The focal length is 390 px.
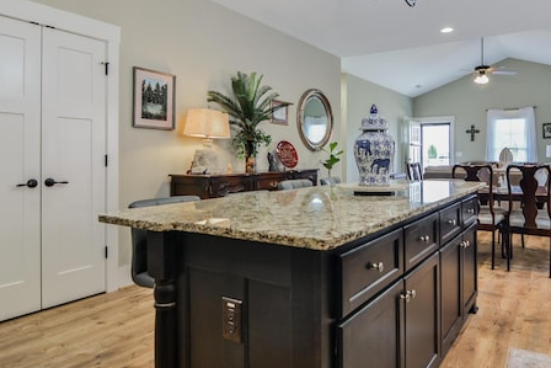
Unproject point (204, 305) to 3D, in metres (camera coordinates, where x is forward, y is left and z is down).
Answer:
(1.32, 0.22, 0.39)

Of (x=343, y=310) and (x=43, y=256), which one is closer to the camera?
(x=343, y=310)

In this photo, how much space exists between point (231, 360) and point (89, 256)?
2382 mm

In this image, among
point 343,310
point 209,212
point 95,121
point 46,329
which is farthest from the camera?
point 95,121

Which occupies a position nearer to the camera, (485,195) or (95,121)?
(95,121)

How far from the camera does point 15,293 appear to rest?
2885mm

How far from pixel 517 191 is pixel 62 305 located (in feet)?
13.7

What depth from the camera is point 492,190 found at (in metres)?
3.64

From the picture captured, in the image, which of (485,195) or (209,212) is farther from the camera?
(485,195)

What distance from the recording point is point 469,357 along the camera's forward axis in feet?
6.72

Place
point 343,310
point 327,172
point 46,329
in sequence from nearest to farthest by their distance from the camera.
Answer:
point 343,310 → point 46,329 → point 327,172

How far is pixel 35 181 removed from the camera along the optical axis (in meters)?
2.93

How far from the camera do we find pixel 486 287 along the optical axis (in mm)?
3136

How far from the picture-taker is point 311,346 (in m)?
1.05

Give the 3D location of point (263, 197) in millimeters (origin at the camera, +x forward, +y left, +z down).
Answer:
(2053, 52, 67)

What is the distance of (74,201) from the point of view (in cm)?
314

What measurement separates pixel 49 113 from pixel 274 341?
2.61 metres

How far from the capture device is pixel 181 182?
3.64 meters

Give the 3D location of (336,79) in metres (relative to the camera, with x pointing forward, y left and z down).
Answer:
(6.04, -0.98, -1.67)

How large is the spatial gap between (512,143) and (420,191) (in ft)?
29.3

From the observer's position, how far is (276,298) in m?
1.13

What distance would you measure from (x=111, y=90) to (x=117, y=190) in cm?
81

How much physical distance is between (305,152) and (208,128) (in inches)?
84.0
